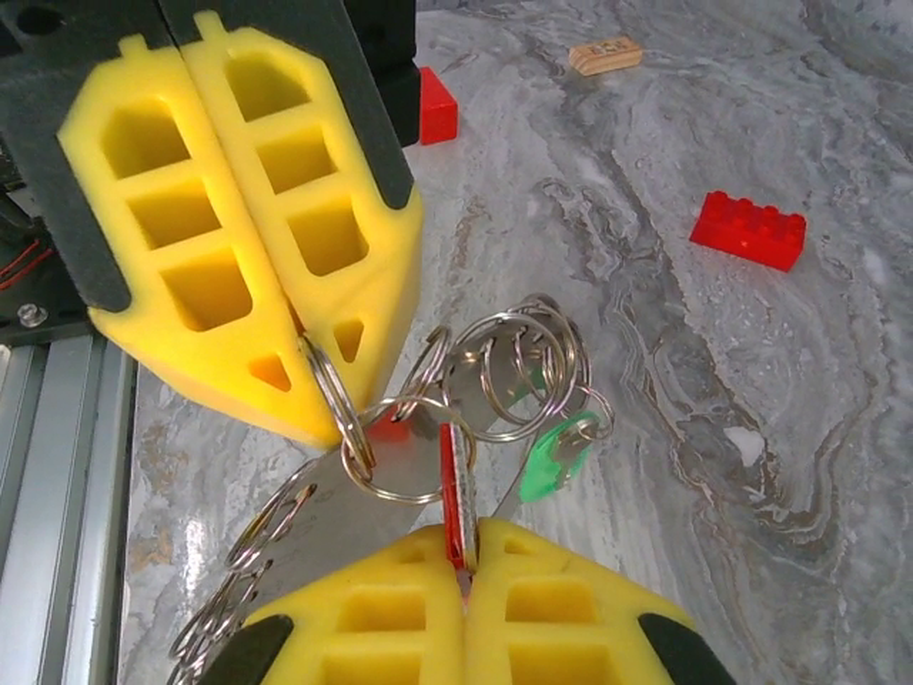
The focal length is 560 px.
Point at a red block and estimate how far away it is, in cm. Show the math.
Location: (765, 236)
Endpoints: (700, 214), (802, 246)
Size in the image = sqrt((802 - 700)**2 + (246 - 214)**2) = 107 px
Real size ~ 6.3 cm
Distance = focal length * real size / size in the image = 560 * 6.3 / 107 = 33.0 cm
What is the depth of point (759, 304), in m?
0.334
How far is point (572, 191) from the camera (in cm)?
39.5
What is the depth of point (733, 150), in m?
0.432
